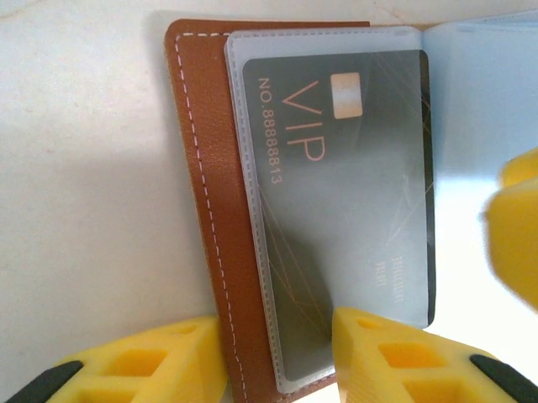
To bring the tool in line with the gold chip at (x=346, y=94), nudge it right.
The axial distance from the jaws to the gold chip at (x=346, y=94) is 18 millimetres.
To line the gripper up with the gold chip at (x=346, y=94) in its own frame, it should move 18 millimetres right and 60 millimetres up.
